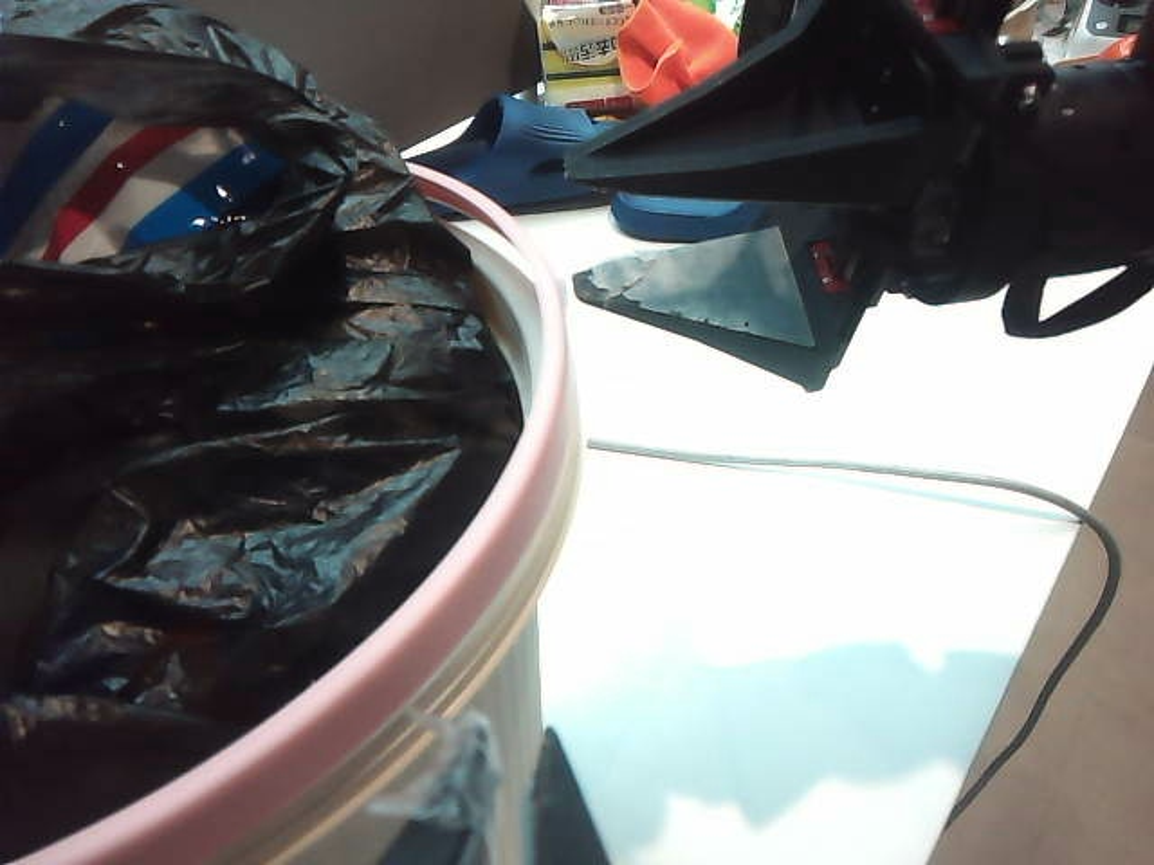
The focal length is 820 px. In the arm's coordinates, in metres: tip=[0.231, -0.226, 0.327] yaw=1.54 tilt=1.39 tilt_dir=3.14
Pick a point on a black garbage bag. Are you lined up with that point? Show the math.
Black garbage bag: at (262, 413)
Going straight down, the gripper lands: below the picture
Offset right in the picture ≈ -0.067 m
Offset up in the picture ≈ 0.092 m
Picture right, in the arm's axes = (cos(yaw), sin(yaw)) = (cos(1.54), sin(1.54)) = (0.031, 1.000)
Picture up, in the arm's axes = (-sin(yaw), cos(yaw)) = (-1.000, 0.031)
Move = offset right · picture right + offset up · picture up = -0.067 · (0.031, 1.000) + 0.092 · (-1.000, 0.031) = (-0.094, -0.064) m
Goal = tip + move = (0.231, -0.226) + (-0.094, -0.064) = (0.137, -0.290) m
Distance to move = √((-0.094)² + (-0.064)²) = 0.114 m
Lined up (within 0.02 m)? 0.114 ≥ 0.02, so no
